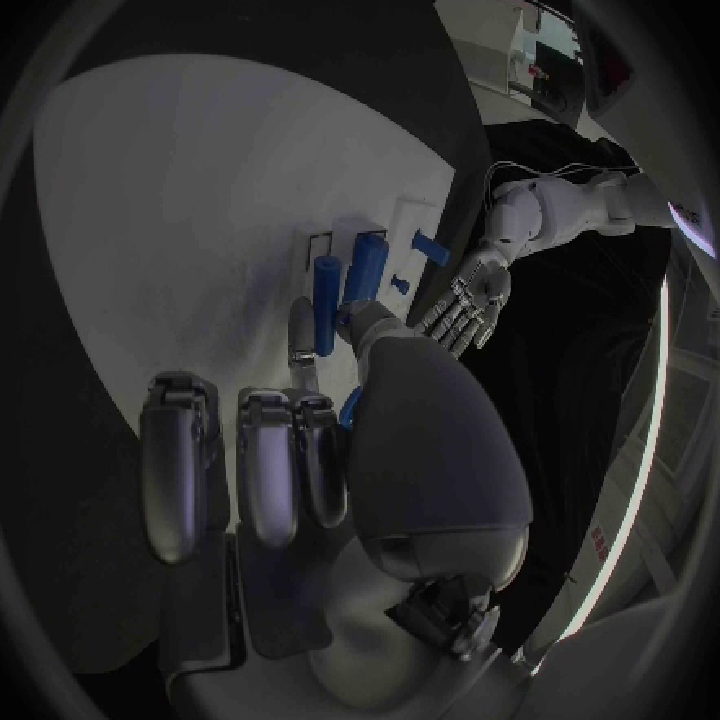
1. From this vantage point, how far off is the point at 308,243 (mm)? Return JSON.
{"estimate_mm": 132}
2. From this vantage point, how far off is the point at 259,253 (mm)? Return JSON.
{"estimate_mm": 107}
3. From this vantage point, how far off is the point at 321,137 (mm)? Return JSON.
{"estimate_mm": 99}
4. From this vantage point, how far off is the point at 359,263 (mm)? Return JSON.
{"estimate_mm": 149}
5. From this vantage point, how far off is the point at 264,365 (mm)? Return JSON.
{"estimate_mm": 154}
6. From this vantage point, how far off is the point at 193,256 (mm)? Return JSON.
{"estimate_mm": 76}
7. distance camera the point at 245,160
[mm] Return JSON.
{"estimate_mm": 75}
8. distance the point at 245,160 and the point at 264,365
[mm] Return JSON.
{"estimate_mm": 111}
